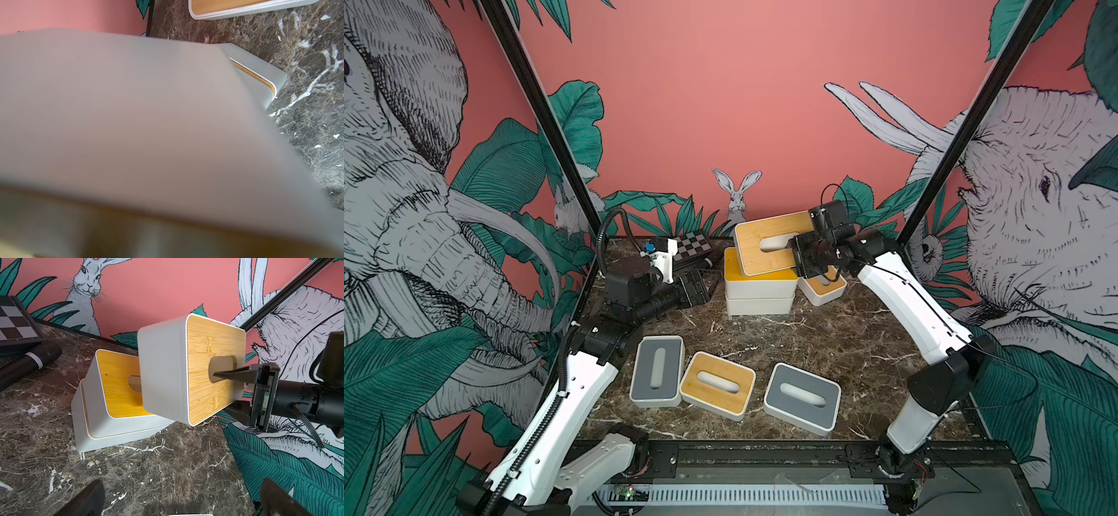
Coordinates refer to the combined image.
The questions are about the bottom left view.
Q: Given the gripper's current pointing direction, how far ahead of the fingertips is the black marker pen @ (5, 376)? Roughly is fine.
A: Still 9 in.
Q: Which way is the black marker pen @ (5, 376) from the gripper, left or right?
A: The black marker pen @ (5, 376)? left.
